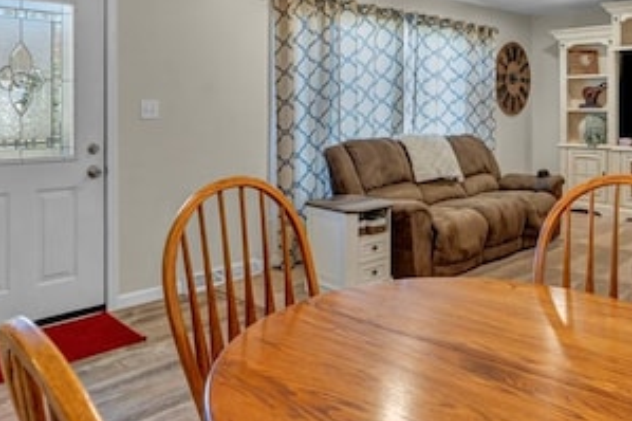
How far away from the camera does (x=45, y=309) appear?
3.51 meters

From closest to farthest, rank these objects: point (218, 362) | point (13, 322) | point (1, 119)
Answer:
point (13, 322), point (218, 362), point (1, 119)

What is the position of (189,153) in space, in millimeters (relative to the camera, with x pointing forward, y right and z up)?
(3969, -812, 395)

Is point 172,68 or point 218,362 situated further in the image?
point 172,68

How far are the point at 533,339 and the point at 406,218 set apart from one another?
276 centimetres

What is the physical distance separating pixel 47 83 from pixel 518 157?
526cm

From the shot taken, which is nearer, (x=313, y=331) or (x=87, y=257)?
(x=313, y=331)

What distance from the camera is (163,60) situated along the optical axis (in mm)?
3752

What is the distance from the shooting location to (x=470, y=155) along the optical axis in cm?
532

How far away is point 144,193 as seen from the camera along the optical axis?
3783 millimetres

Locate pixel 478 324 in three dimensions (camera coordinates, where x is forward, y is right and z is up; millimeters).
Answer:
(1298, 353, -236)

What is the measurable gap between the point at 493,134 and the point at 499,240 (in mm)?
2201

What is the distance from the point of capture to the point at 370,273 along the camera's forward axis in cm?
389

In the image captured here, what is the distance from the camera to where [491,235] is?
4.41 metres

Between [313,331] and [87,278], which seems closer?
[313,331]

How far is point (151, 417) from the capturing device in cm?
250

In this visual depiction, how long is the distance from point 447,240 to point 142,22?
2.38 meters

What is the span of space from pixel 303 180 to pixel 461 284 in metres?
3.00

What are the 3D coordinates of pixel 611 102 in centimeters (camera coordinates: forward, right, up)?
(589, 310, 113)

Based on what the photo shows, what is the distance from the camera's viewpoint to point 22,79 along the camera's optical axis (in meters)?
3.28

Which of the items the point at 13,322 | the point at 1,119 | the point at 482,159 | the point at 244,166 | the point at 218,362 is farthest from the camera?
the point at 482,159

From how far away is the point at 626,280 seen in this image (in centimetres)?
386

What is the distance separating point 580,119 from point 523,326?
602cm
